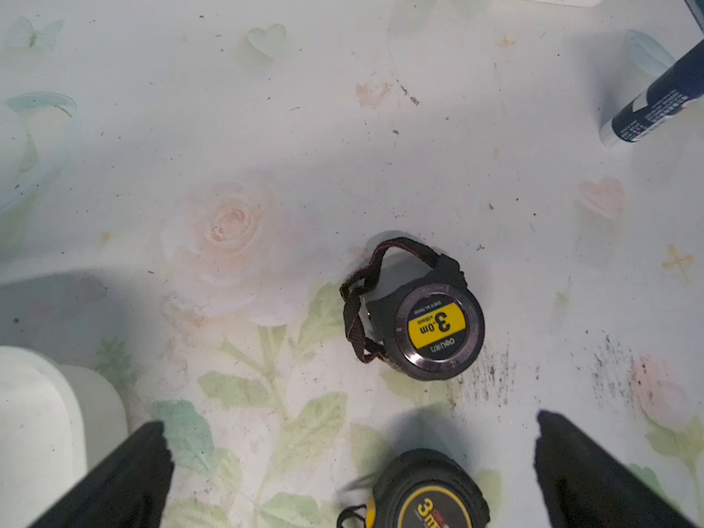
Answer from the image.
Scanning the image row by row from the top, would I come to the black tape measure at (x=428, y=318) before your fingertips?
yes
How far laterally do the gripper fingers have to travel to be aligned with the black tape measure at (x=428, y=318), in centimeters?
5.0 right
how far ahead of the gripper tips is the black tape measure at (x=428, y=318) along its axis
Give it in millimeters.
114
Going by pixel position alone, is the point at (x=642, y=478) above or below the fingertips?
below
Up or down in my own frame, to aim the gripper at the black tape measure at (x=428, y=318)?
down
